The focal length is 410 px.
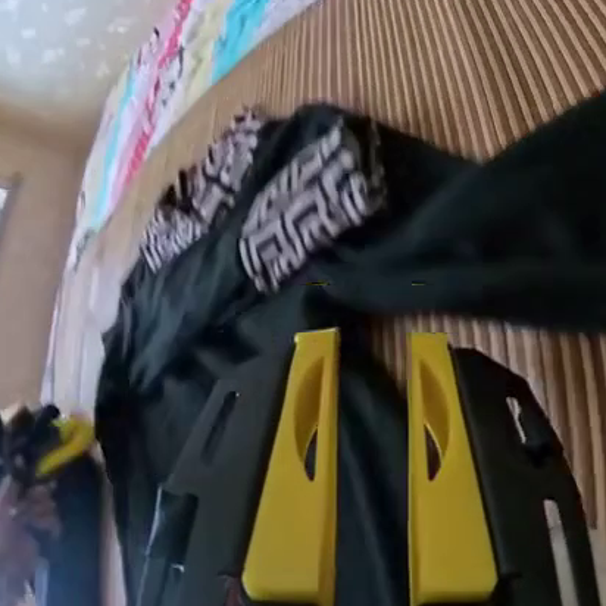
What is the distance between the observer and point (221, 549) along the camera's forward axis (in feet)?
0.203

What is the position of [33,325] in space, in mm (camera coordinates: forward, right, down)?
(1469, -1067, 64)

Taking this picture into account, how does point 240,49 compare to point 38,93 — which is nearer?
point 240,49

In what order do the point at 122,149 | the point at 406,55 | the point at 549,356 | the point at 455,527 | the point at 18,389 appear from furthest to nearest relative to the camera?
the point at 18,389 > the point at 122,149 > the point at 406,55 > the point at 549,356 > the point at 455,527

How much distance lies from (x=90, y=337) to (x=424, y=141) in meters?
0.746

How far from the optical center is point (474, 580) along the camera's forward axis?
2.05 inches

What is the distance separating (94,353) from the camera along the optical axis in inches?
28.58

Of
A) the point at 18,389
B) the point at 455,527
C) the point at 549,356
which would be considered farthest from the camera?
the point at 18,389

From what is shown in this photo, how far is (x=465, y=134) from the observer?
0.227m

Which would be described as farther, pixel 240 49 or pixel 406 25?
pixel 240 49

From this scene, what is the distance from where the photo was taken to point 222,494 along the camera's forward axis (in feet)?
0.235

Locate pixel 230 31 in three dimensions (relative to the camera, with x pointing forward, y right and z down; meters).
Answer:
(0.622, -0.134, -0.454)

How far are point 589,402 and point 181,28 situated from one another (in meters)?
1.119

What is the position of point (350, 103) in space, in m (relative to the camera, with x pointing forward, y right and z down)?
(0.321, 0.035, -0.164)

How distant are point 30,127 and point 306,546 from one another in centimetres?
213.3

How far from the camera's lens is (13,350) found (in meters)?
1.417

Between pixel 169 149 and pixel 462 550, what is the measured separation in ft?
2.320

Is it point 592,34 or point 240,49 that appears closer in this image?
point 592,34

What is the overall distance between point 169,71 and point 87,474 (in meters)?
0.805

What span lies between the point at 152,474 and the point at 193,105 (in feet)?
1.777

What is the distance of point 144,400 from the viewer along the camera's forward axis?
0.469 metres

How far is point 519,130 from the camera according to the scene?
19.9 centimetres

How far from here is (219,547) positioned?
0.204 ft
